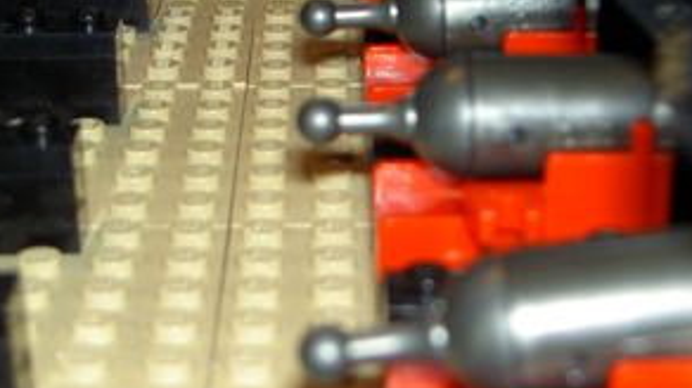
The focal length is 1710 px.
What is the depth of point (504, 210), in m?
0.16
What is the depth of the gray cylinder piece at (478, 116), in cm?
16.1
